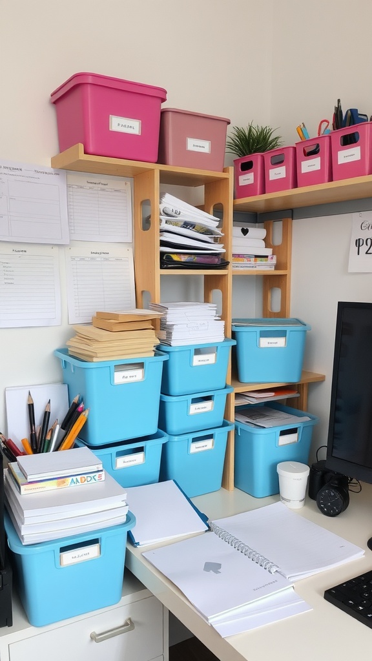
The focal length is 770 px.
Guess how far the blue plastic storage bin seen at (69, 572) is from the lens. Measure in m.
approximately 1.662m
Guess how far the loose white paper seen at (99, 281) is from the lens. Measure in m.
approximately 2.181m
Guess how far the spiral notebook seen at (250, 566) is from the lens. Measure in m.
approximately 1.705m
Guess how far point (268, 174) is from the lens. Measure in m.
approximately 2.202m
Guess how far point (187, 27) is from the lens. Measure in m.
approximately 2.284m
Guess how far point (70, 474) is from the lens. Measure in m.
approximately 1.709m
